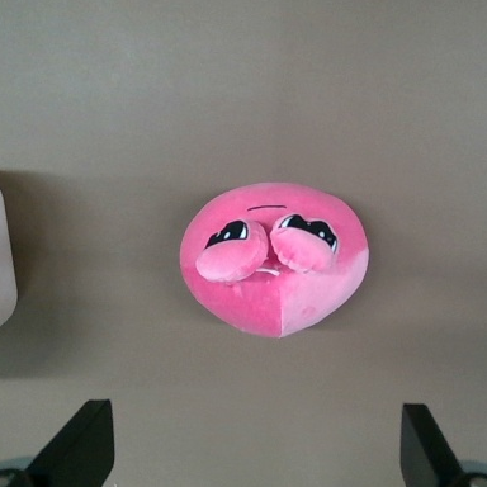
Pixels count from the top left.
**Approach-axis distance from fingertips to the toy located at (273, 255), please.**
Approximately 24.3 cm.

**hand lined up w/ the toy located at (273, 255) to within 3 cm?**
yes

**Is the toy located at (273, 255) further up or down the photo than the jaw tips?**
Up.

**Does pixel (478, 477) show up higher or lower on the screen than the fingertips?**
Lower.

